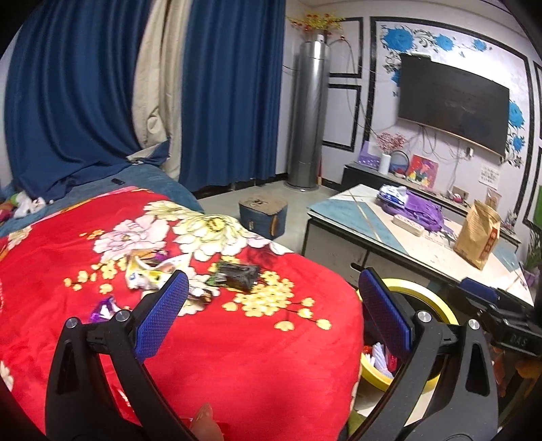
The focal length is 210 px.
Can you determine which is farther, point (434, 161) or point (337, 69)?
point (337, 69)

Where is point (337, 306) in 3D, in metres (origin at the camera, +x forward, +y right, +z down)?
(0.252, 0.090, 0.121)

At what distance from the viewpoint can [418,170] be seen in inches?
65.07

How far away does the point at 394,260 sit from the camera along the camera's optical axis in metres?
0.67

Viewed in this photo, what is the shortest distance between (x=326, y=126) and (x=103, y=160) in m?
2.34

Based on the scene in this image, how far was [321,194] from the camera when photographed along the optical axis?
92.57 inches

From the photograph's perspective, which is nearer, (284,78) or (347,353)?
(347,353)

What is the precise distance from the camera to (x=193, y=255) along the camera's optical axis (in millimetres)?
325

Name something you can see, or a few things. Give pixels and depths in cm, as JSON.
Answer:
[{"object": "red blanket", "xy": [237, 356], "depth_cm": 17.5}, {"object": "wrappers", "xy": [152, 275], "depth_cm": 24.5}]

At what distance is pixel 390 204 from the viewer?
0.96 m

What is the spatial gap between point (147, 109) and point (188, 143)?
0.51 m

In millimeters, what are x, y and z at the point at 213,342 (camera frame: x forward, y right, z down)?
(189, -62, 136)

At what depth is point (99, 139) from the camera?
1.06 m

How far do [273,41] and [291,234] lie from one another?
76.70 inches

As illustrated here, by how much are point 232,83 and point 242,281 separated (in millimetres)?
1933

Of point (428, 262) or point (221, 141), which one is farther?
point (221, 141)

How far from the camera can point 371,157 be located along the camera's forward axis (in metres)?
1.97

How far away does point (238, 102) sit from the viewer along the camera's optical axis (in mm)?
1762
